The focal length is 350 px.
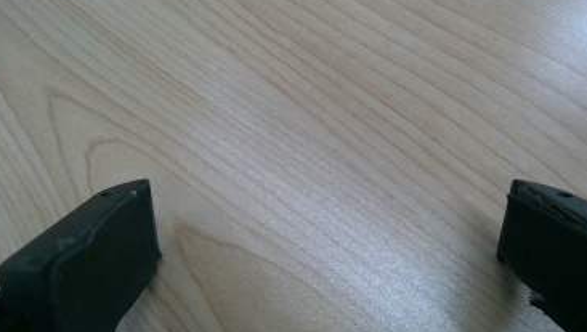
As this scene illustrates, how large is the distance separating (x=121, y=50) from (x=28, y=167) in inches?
2.09

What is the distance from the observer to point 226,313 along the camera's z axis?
9.0 centimetres

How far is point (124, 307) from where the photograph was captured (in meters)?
0.07

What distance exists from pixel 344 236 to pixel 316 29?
82 millimetres

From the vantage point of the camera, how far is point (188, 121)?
0.385 feet

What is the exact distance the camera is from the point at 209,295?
9.2cm

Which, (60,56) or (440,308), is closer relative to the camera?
(440,308)

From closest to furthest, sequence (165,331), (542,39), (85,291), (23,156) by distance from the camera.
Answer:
(85,291) < (165,331) < (23,156) < (542,39)

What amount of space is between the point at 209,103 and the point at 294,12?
0.05 metres

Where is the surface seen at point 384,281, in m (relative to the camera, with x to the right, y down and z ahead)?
(0.024, 0.031, 0.093)

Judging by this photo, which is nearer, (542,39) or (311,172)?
(311,172)

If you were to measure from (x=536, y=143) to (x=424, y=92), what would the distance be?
0.129 feet

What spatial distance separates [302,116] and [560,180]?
0.08m

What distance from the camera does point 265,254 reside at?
3.80 inches

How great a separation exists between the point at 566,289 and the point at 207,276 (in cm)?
8.1

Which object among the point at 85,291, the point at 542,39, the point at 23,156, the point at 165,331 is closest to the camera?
the point at 85,291

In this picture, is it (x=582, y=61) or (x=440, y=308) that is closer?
(x=440, y=308)

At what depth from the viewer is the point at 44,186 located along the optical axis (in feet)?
0.35

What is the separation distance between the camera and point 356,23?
5.41 inches

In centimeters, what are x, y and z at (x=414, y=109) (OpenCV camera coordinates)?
(4.1, -1.9, 11.8)

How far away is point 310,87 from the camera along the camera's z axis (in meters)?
0.12

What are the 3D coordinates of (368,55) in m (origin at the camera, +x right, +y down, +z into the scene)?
(0.028, -0.041, 0.130)

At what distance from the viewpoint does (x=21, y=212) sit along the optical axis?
0.338 ft
